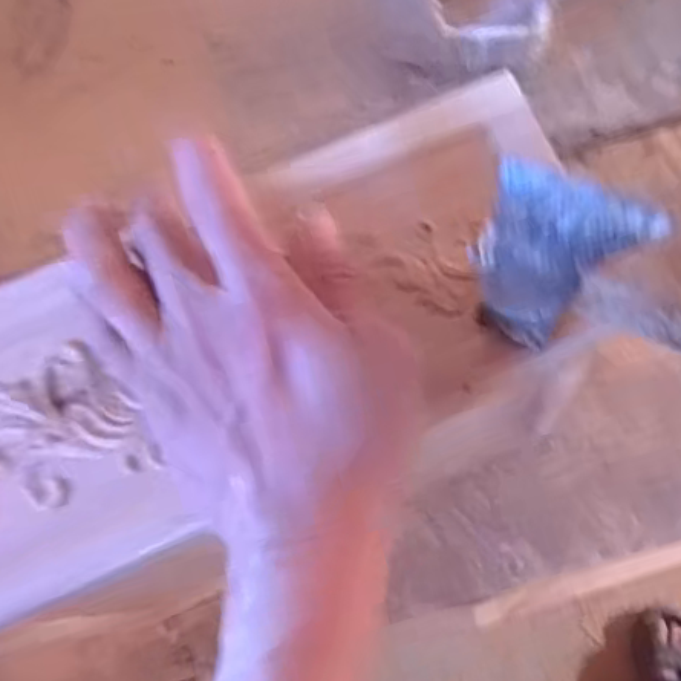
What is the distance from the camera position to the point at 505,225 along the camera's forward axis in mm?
296

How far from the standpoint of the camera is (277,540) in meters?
0.309

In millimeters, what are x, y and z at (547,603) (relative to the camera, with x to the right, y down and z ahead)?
(326, 417, 1311)

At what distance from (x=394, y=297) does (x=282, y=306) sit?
3.00 inches

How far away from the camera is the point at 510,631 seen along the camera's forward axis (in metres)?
1.320

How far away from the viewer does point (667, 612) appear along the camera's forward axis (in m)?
1.257

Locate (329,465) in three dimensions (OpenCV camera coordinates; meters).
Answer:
(-0.003, 0.045, 0.312)

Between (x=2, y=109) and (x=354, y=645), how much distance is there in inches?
26.72

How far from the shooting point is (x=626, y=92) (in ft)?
2.472

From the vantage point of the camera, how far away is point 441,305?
36.9 centimetres

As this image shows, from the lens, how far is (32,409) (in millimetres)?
382

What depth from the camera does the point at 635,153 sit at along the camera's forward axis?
4.744 feet

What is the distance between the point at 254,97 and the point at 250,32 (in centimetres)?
6.0

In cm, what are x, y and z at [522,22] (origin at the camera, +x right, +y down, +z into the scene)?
(15.3, -26.4, 71.3)

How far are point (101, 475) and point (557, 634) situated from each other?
3.611ft

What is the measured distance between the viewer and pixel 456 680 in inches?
52.22
